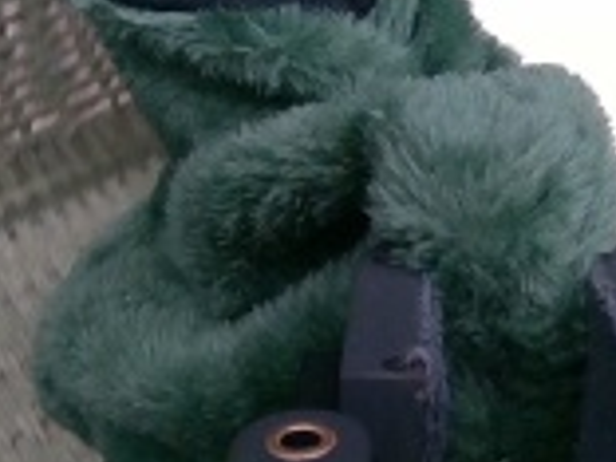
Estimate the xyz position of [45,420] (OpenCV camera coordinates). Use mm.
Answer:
(-94, 69, 326)

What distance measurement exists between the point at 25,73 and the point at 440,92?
11.26 inches

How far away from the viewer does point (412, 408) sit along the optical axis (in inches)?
2.99

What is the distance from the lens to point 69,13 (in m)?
0.342

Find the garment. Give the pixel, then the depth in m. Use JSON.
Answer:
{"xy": [353, 175], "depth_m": 0.108}

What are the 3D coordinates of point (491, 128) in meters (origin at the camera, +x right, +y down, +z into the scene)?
(0.021, -0.012, 0.096)

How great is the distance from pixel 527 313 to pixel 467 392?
0.50 inches

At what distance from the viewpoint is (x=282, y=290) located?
12.4cm

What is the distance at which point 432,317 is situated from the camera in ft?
0.293

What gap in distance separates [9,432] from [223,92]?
0.232 meters

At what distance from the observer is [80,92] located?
37.7cm

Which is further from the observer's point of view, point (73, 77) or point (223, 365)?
point (73, 77)

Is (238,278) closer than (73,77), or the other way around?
(238,278)

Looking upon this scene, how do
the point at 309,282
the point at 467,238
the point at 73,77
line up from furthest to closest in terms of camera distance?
1. the point at 73,77
2. the point at 309,282
3. the point at 467,238

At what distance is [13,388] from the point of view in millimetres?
332

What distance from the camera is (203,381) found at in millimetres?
122

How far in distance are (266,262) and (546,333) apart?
0.045 metres

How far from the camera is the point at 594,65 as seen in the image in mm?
411
